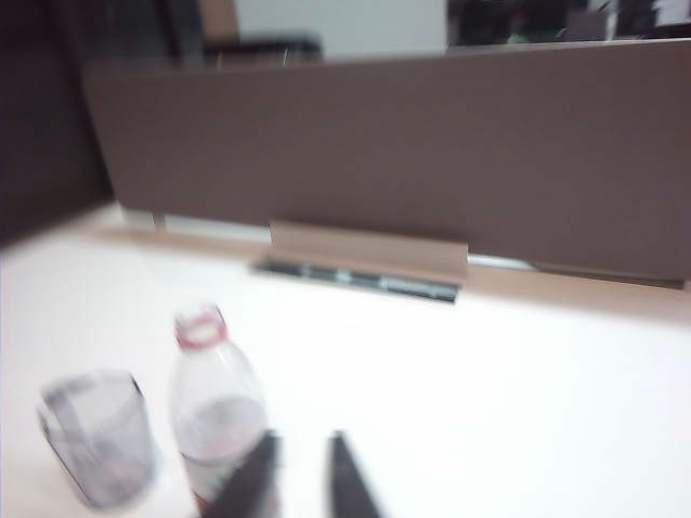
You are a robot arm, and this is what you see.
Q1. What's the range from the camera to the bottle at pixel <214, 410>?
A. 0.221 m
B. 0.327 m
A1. B

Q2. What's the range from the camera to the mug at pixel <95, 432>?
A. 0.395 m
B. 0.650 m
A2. A

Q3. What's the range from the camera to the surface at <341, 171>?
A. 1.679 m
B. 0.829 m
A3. B

